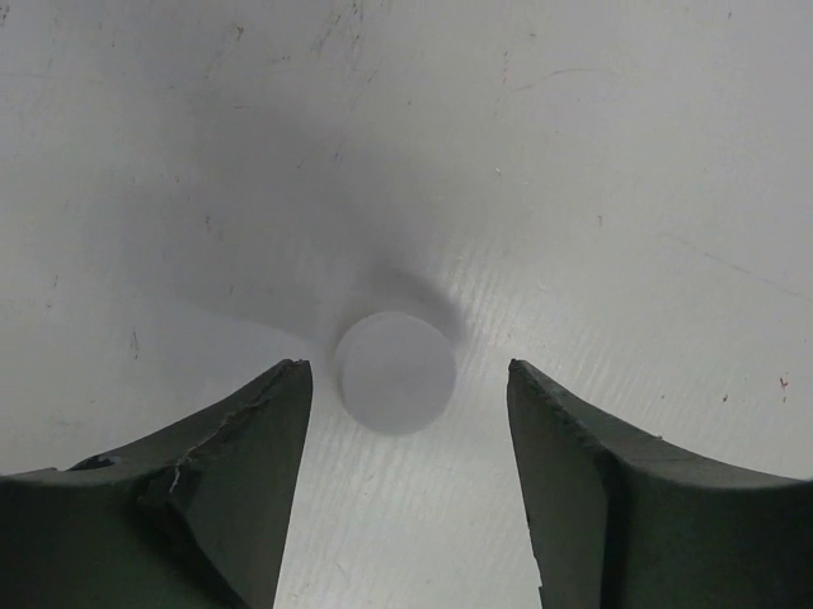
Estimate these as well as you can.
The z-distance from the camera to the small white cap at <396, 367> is 17.1 cm.
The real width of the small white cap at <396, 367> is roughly 4.0 cm.
